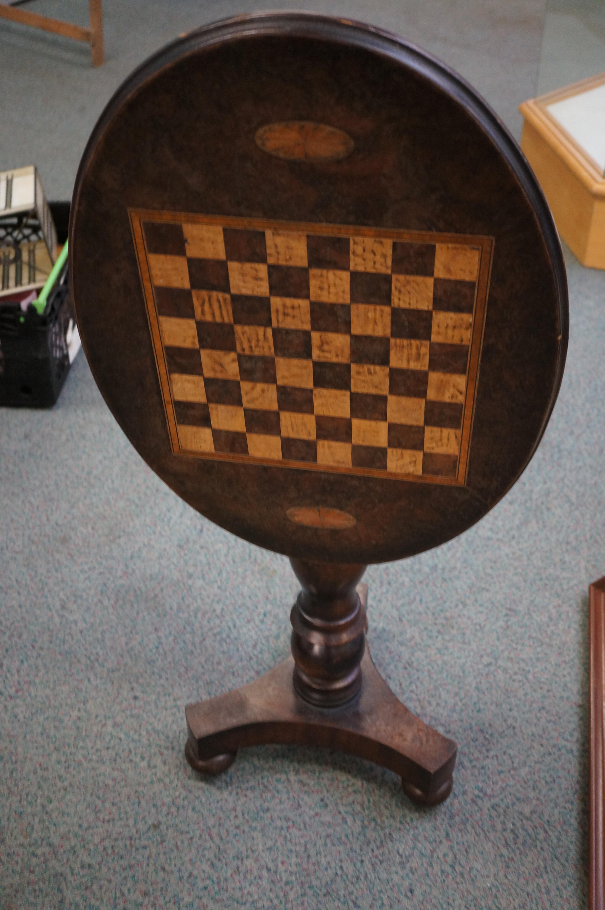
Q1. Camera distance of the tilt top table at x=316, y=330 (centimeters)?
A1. 144.3 centimeters

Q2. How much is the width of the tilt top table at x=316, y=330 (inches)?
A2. 19.6 inches

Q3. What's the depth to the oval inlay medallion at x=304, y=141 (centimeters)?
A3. 130.3 centimeters

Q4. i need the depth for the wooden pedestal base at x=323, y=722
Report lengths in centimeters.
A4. 191.4 centimeters

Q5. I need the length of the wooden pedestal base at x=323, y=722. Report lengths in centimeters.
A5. 38.2 centimeters

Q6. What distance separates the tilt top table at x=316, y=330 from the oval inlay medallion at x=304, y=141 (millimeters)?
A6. 220 millimeters

